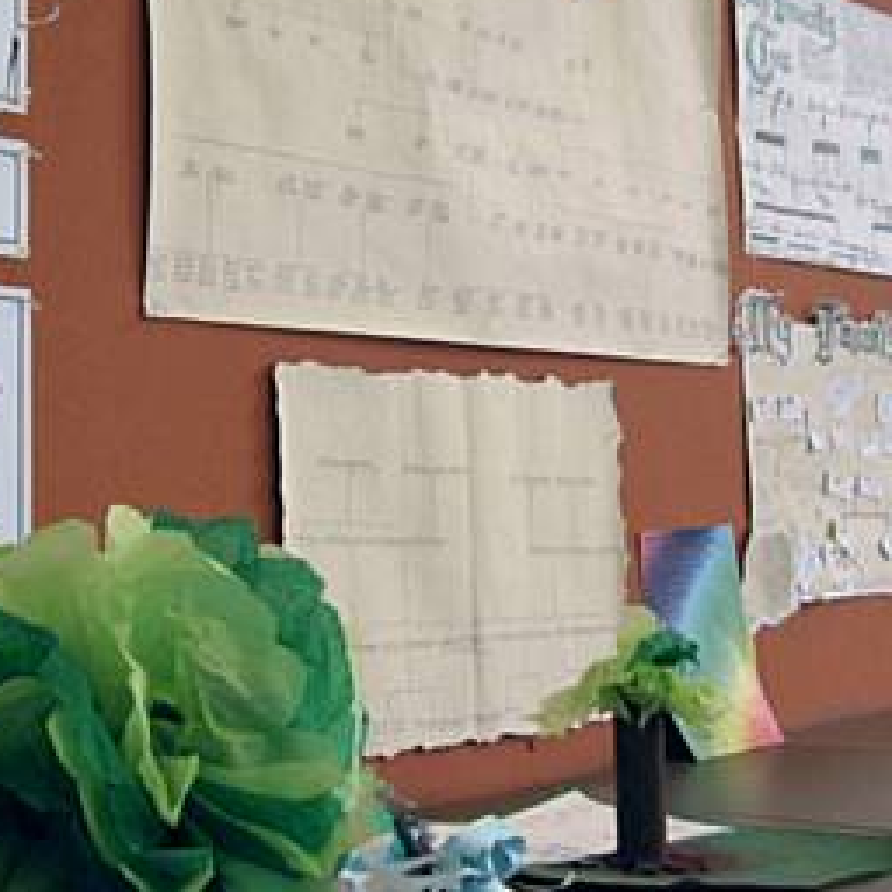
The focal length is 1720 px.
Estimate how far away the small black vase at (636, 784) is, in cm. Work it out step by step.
Edge pixels: (638, 718), (641, 870)
True size ≈ 9.9 cm
Size in the image = √((641 - 638)² + (870 - 718)²) = 152 px
Depth = focal length · true size / size in the image = 1720 · 9.9 / 152 = 112.0 cm
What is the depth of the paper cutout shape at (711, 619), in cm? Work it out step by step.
Edge pixels: (679, 528), (732, 754)
True size ≈ 23.5 cm
Size in the image = √((732 - 679)² + (754 - 528)²) = 232 px
Depth = focal length · true size / size in the image = 1720 · 23.5 / 232 = 174.2 cm
